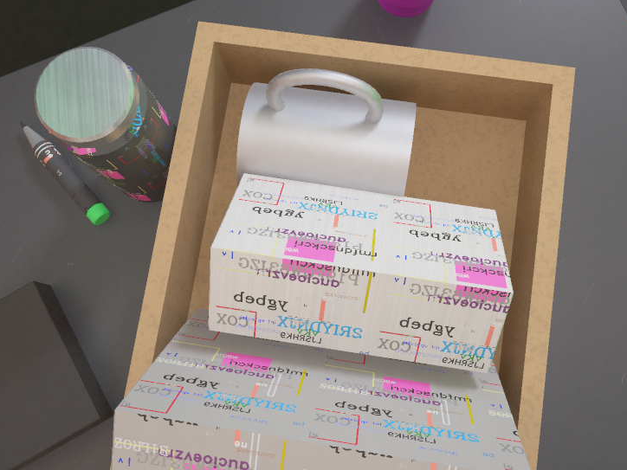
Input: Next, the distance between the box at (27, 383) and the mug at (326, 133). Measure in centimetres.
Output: 27.3
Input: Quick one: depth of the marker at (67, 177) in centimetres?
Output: 53.4
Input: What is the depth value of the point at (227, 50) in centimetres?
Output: 49.5
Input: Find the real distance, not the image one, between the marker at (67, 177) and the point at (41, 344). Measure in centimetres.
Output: 12.8
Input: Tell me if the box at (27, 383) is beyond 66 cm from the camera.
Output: no
